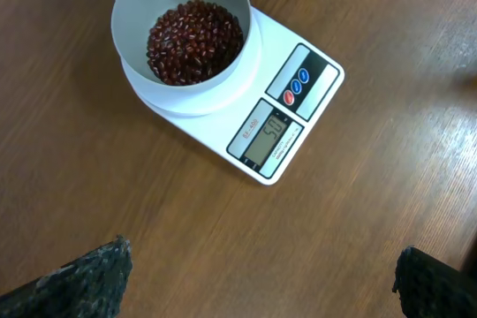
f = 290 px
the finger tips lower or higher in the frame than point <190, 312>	higher
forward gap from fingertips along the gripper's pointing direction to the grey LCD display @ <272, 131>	21.2 centimetres
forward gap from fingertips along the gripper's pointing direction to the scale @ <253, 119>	21.6 centimetres
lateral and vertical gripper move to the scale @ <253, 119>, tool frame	left by 1.5 centimetres, down by 2.2 centimetres
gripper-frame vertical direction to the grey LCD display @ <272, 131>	down
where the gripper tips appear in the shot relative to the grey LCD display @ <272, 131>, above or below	below
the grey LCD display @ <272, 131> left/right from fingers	right by 0.5 centimetres
